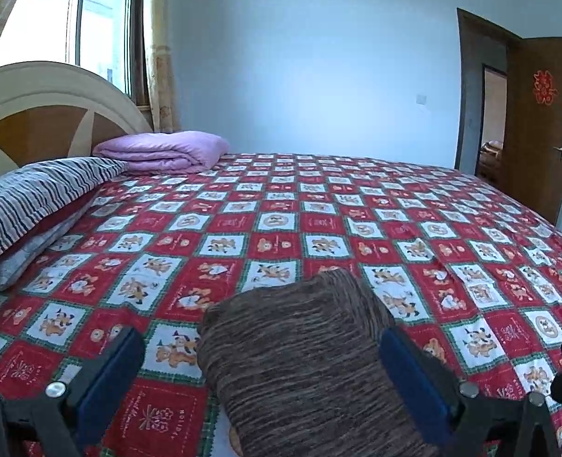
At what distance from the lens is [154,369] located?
22.3 cm

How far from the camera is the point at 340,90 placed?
1899 millimetres

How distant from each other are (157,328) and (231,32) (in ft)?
6.53

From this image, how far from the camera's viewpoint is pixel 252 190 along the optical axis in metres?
0.75

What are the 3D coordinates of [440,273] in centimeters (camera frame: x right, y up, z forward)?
(26.3, -6.9, 40.9)

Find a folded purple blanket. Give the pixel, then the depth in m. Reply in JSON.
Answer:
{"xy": [166, 150], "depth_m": 0.884}

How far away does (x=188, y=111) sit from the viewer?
1716mm

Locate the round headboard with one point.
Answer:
(28, 117)

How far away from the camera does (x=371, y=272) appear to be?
0.41m

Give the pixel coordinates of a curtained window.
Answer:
(83,21)

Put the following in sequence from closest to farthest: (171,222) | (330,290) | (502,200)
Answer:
(330,290) → (171,222) → (502,200)

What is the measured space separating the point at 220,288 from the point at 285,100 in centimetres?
180.6

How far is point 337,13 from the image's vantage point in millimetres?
1651

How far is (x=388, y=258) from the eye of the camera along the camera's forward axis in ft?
1.47

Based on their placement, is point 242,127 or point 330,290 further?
point 242,127

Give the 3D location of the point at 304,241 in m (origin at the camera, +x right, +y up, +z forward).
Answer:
(0.040, -0.022, 0.482)

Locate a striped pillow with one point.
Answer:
(14, 215)

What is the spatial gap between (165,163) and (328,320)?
832 millimetres

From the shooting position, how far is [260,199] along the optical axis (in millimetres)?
668

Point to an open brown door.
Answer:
(536, 117)

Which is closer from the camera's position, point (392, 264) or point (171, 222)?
point (392, 264)

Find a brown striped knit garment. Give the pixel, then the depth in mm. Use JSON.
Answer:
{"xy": [309, 391], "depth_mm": 195}

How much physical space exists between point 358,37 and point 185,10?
1.27 m
